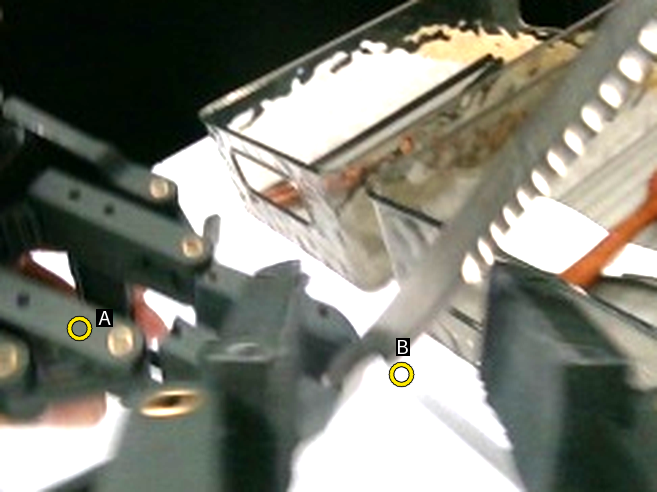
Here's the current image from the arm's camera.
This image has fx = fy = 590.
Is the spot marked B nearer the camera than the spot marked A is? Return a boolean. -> False
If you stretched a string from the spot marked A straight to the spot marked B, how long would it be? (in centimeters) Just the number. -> 16.2
